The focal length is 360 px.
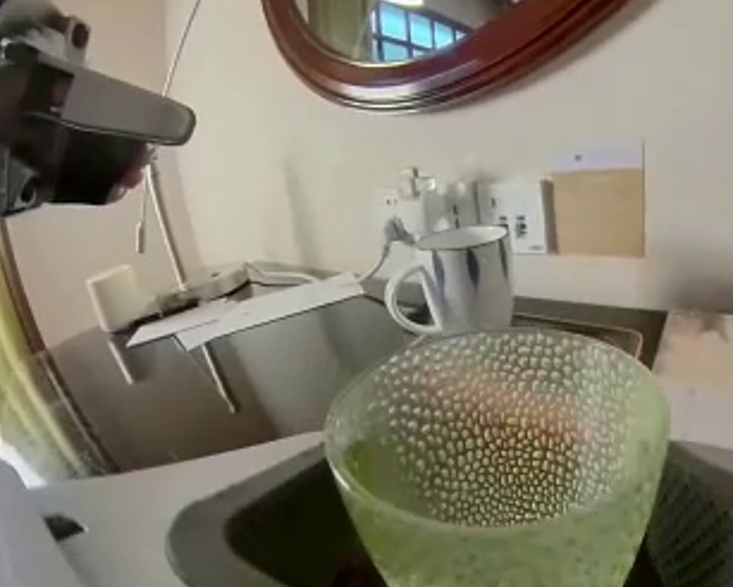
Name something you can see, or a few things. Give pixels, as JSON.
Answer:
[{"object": "green dimpled glass cup", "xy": [495, 478]}]

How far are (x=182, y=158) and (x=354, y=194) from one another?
3.108 feet

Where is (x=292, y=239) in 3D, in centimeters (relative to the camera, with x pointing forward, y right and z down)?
(79.9, -15.9, -11.2)

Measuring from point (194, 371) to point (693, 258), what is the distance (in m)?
0.549

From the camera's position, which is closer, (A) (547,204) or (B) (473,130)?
(A) (547,204)

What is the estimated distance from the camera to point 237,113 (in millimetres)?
845

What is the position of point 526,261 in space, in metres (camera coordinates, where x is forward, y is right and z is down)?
(0.396, 0.187, -0.037)

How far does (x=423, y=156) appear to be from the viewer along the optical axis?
1.512 ft

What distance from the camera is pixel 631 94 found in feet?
0.792

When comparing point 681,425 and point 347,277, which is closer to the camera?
point 681,425

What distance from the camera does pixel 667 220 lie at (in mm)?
256

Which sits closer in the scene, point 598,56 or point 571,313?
point 598,56

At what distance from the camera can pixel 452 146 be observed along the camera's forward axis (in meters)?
0.421

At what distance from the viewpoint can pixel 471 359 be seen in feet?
0.322

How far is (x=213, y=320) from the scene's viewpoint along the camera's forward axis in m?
0.573

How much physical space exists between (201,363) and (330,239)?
33.5cm

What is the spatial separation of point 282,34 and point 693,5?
630mm

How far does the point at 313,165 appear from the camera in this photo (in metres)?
0.660
